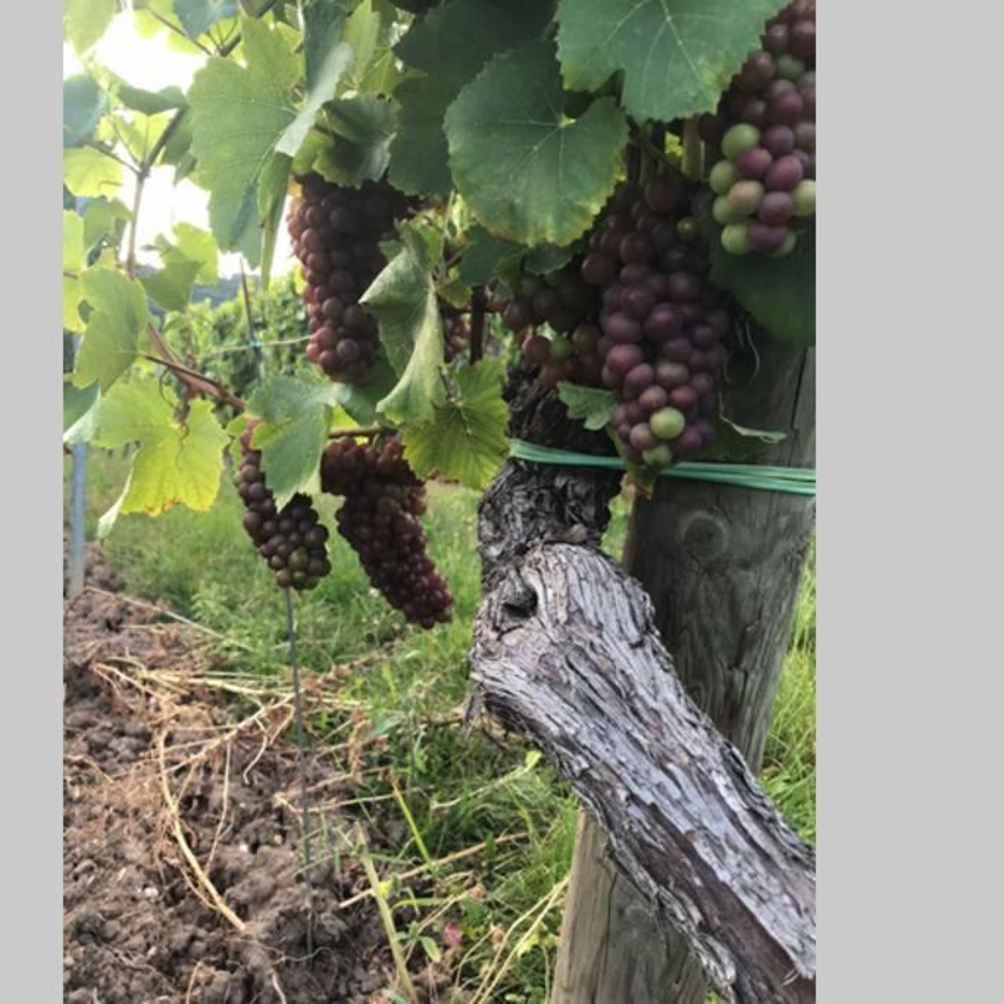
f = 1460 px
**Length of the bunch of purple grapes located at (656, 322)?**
4.5 in

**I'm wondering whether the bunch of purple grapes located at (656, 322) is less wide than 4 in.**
yep

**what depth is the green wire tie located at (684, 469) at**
25.9 in

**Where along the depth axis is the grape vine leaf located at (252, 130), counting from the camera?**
28.4 in

